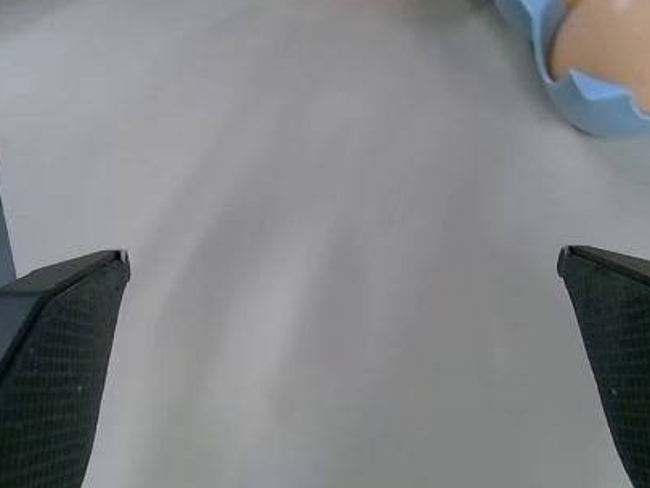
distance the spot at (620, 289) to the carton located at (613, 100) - 0.106 m
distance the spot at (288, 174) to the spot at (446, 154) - 0.049 m
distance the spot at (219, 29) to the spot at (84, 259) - 0.184 m
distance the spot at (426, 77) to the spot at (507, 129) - 0.038 m
